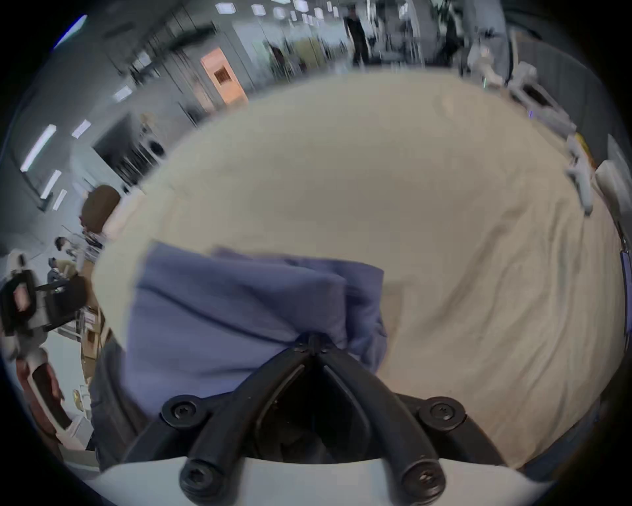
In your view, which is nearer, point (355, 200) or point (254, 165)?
point (355, 200)

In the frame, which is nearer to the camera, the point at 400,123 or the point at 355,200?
the point at 355,200

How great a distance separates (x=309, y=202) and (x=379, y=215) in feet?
0.22

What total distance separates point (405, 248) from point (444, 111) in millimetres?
304

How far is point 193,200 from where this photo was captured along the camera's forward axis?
0.25 meters

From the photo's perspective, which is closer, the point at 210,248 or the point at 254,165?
the point at 210,248

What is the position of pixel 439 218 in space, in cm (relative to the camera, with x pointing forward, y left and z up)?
(13.2, -10.3, 2.9)

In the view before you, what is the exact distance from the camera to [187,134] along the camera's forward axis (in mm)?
1856

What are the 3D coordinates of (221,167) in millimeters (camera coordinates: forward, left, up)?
(277, 165, 150)

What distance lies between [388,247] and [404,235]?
0.67 inches

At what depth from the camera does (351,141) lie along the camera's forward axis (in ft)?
0.69

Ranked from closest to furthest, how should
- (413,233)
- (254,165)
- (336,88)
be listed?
(413,233) < (254,165) < (336,88)

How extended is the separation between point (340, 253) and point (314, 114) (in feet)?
0.98

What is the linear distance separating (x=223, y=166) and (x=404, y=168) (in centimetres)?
27.8

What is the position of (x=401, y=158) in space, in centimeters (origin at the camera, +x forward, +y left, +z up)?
(17.5, -9.4, 10.4)

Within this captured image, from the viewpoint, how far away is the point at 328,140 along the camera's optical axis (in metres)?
0.22

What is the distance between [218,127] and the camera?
0.46 meters

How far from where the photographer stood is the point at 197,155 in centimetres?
36.9

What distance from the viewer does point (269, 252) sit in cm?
16.0

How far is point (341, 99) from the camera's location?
0.31 meters

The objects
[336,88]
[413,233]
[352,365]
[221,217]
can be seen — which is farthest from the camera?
[336,88]

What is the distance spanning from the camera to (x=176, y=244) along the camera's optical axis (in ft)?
0.69

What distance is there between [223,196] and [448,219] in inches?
10.19
